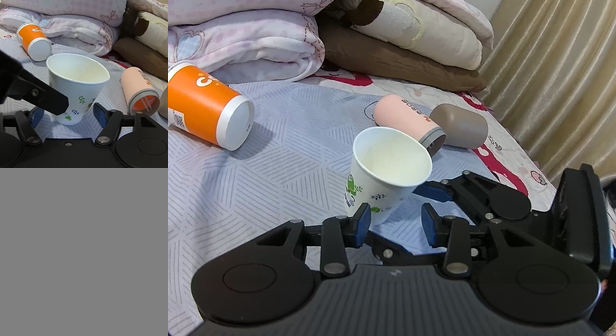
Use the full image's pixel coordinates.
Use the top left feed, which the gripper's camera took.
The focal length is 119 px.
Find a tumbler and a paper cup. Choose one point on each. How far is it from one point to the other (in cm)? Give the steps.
Tumbler: at (34, 42), depth ≈ 26.2 cm
Paper cup: at (77, 89), depth ≈ 11.4 cm
Gap across the image ≈ 13.1 cm
Depth gap = 26.2 − 11.4 = 14.8 cm
Straight-line distance = √(gap across the image² + depth gap²) = √(13.1² + 14.8²) = 19.8 cm
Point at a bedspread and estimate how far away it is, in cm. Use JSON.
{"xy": [83, 129], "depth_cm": 15.7}
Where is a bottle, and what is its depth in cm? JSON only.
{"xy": [139, 90], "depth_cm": 17.2}
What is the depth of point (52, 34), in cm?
44.2
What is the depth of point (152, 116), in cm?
19.7
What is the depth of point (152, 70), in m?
0.423
